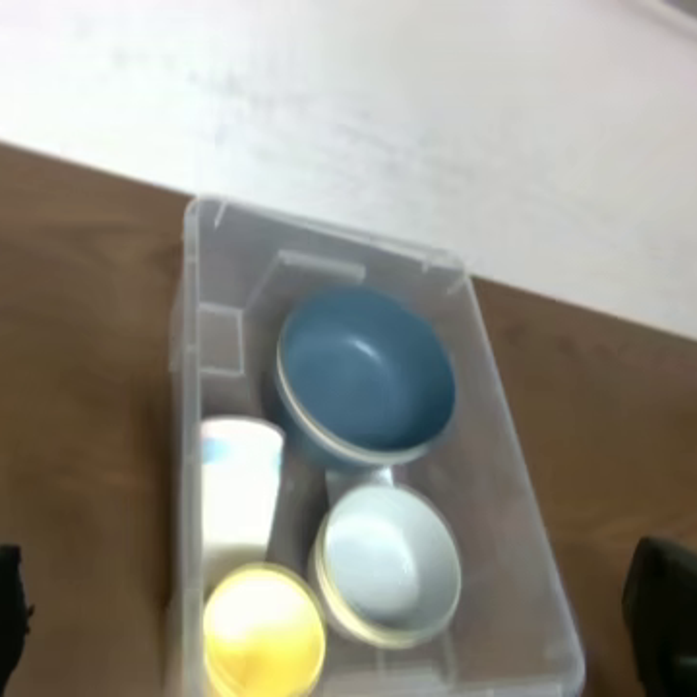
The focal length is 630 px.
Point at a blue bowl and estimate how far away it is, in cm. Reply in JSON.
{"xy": [361, 370], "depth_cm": 60.3}
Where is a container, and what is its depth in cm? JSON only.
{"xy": [266, 258], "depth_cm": 57.7}
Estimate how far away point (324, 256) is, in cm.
58.3
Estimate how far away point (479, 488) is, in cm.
54.3
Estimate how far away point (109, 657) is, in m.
0.43
